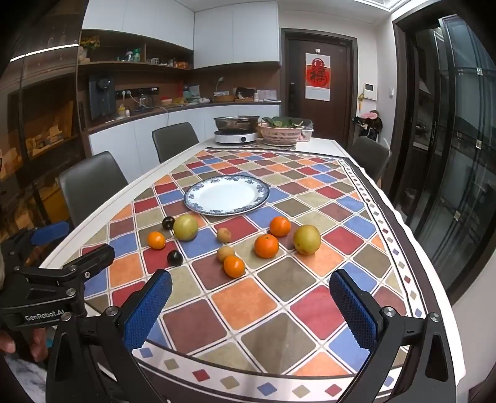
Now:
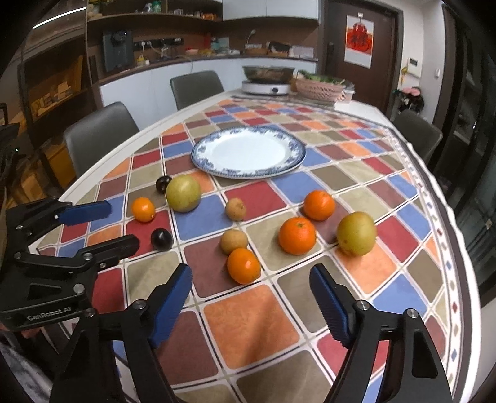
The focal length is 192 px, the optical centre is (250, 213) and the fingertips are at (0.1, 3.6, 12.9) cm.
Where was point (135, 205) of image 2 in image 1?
[150, 237]
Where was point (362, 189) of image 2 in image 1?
[314, 212]
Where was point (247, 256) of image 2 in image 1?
[235, 260]
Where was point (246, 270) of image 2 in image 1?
[236, 268]
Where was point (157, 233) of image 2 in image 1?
[172, 254]
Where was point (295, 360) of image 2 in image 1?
[276, 319]
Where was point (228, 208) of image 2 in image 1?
[218, 235]
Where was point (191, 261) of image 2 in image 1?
[197, 270]
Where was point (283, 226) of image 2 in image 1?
[256, 241]
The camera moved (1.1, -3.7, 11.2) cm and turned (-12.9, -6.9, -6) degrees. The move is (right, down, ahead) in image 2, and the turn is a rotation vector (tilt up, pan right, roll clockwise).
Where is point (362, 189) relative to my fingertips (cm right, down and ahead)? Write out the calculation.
Same point in image 1: (314, 212)
Lens distortion: too large to triangulate
Estimated depth ≈ 28.6 cm
Right of the camera ≈ 19.0 cm
Down from the camera ≈ -4.1 cm
From the fingertips = (right, down, depth) - fingertips = (19.0, -4.1, 28.6) - (0.1, 3.6, 12.9) = (18.9, -7.7, 15.7) cm
Is that point where the fingertips would close? no
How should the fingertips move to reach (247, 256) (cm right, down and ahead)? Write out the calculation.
Same point in image 1: (235, 260)
Lens distortion: small
Without the rotation = (235, 260) rotated by (12.9, 6.9, 6) degrees = (256, 215)
Shift in y = 215 - 256 = -41 px
Pixels from centre = 215 - 213 = 2 px
Depth = (focal length · move down - pixels from centre · move ahead) / shift = (192 · (-3.7) - 2 · 11.2) / (-41) = (-710.4 - 22.4) / (-41) = -732.8 / (-41) = 17.9 cm
Right of the camera ≈ -0.4 cm
Down from the camera ≈ 4.1 cm
From the fingertips = (right, down, depth) - fingertips = (-0.4, 4.1, 17.9) - (0.1, 3.6, 12.9) = (-0.5, 0.5, 5.0) cm
Is that point where the fingertips would close? no
